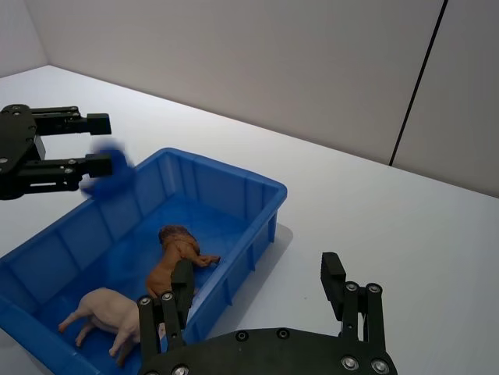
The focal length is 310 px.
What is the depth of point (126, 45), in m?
0.673
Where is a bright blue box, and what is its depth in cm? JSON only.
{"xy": [103, 245], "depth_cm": 34.8}
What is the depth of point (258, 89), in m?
0.559
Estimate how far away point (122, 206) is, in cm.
35.8
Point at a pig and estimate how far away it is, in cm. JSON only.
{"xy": [110, 312], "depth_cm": 25.8}
